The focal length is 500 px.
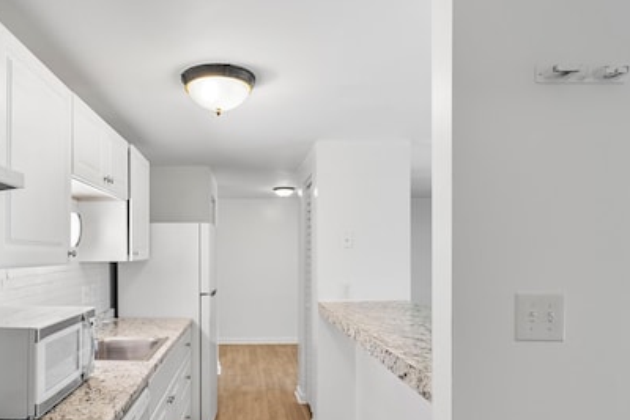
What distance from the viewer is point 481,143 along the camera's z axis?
1383 mm

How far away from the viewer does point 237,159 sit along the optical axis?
4377 millimetres

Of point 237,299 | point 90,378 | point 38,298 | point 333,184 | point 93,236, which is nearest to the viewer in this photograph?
point 90,378

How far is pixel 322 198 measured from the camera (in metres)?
3.85

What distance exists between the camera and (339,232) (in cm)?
387

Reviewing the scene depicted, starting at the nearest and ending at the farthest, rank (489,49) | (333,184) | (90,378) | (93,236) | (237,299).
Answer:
(489,49), (90,378), (93,236), (333,184), (237,299)

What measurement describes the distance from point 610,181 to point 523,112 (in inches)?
11.2

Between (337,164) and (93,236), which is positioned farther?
(337,164)

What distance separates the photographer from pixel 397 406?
2725mm

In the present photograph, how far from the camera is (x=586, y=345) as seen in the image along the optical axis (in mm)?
1383

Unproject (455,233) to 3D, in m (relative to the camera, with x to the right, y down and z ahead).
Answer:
(0.35, 0.06, 1.36)

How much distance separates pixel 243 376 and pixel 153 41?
4.48 meters

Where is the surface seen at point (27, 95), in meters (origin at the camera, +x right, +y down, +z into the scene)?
(-0.98, -0.39, 1.62)

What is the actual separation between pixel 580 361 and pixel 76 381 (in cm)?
161

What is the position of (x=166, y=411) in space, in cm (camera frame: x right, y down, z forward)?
(-80, 109, 255)

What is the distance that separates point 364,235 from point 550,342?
8.36 feet

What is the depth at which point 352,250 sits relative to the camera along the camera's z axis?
3.88 m

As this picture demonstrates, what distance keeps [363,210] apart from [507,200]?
2535 millimetres

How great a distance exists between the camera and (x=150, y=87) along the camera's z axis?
2391mm

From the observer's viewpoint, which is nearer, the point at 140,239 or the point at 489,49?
the point at 489,49

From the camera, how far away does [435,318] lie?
4.78 ft

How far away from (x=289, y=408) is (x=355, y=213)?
1945mm

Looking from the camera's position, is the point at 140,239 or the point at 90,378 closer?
the point at 90,378
